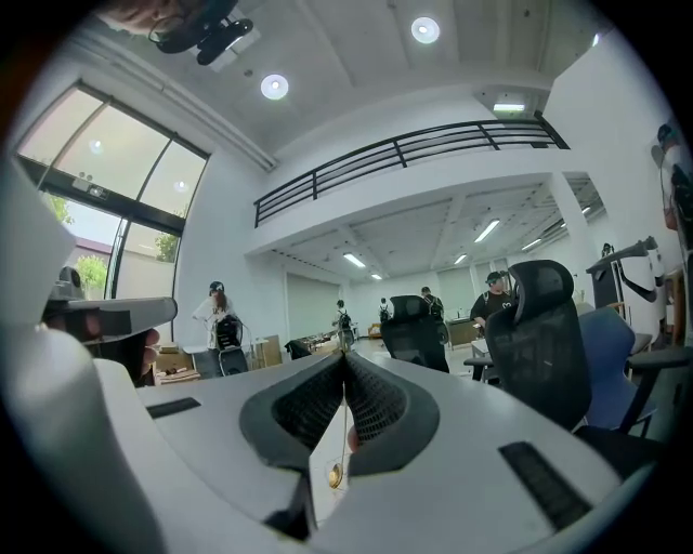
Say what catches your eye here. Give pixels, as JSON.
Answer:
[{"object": "spoon", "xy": [336, 472]}]

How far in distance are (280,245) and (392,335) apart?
8.239 feet

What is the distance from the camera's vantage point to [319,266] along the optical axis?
5105mm

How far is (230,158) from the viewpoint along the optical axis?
2.605m

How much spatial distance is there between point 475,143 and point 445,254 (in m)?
3.550

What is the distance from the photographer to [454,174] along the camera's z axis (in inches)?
62.16

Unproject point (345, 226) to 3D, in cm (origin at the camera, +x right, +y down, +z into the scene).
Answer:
(-2.0, -78.2, 266.2)

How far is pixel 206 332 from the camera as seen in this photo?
186.9 centimetres

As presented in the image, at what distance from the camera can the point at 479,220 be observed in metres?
2.795

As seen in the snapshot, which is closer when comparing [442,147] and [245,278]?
[442,147]

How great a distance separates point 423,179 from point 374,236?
5.495 feet

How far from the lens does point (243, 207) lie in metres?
2.909

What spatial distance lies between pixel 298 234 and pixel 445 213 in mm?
2581

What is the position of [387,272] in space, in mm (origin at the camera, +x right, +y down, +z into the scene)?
(1421, -47, 5708)

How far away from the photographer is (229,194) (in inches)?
102.65

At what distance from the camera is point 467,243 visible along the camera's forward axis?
155.59 inches

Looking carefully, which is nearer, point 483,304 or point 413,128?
point 483,304

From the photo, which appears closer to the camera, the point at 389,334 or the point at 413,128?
the point at 389,334
